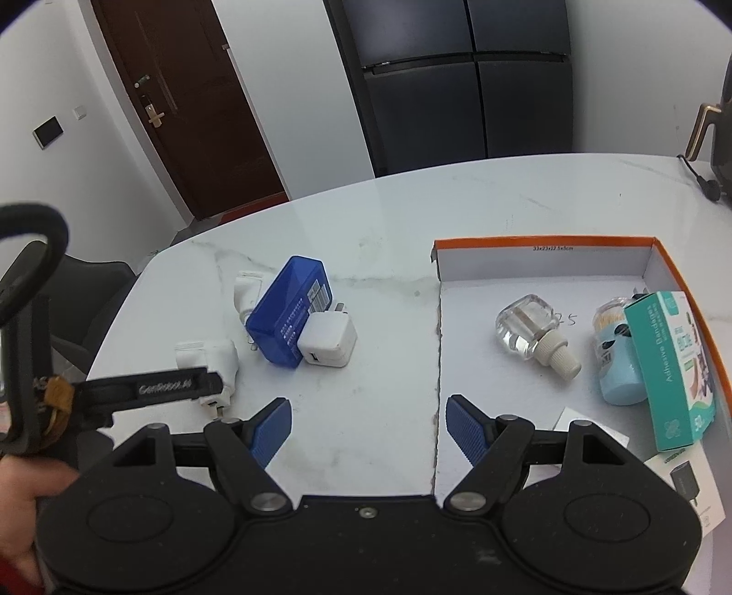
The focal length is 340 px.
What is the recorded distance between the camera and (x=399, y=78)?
953 mm

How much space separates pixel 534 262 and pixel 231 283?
35.1cm

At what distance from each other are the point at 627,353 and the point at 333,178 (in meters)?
1.218

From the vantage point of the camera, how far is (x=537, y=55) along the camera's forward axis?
84.7 cm

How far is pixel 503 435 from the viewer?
8.2cm

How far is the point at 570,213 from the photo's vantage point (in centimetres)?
35.4

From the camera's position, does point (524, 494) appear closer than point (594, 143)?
Yes

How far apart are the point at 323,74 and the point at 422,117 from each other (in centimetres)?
38.8

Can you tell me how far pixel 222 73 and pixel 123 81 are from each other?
2.451 ft

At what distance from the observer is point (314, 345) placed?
0.276 meters

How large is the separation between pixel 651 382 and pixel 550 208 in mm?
280

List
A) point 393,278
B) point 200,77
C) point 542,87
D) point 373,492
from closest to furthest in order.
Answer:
point 373,492 → point 393,278 → point 542,87 → point 200,77

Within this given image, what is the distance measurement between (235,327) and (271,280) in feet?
0.254

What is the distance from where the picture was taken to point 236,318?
36.5cm

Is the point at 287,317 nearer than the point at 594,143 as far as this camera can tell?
Yes

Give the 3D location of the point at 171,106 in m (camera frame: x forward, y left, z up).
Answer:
(1.597, 1.265, 1.372)

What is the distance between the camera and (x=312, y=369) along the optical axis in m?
0.296

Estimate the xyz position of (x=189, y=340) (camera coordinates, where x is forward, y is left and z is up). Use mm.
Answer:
(362, 211, -23)

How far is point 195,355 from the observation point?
0.268 m

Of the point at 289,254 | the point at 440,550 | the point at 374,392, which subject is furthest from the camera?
the point at 289,254

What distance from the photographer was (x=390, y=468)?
223 millimetres

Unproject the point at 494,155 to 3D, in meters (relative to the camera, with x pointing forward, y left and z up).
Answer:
(1.180, -0.501, 0.656)

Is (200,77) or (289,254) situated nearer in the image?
(289,254)
